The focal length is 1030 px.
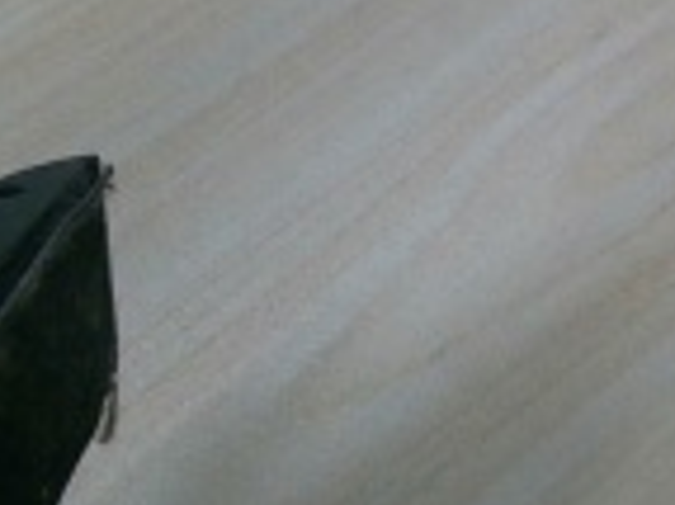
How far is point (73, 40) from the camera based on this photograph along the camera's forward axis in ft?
0.503

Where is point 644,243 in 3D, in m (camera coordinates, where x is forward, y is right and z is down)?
(0.140, 0.043, -0.001)

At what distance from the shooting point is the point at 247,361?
0.134 metres

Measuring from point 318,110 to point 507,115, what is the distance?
28 mm

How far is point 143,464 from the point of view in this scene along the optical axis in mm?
129

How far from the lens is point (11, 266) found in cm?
7.8

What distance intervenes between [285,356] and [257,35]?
5.0cm

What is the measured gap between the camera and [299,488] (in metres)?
0.128

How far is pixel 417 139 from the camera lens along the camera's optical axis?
0.147 metres

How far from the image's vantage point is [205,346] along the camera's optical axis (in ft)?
0.443

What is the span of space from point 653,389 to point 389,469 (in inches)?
1.40

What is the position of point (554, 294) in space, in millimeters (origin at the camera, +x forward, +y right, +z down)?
(137, 29, 6)

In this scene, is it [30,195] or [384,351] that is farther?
[384,351]

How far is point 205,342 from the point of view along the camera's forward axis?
0.135 m

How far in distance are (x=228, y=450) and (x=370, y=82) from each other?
0.056m

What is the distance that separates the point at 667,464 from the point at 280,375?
0.163 ft

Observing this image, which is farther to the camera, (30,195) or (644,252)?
(644,252)

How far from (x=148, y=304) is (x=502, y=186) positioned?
0.167 feet

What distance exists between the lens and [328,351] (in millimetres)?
135

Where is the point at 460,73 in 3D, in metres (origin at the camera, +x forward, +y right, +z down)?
(0.151, 0.018, -0.027)
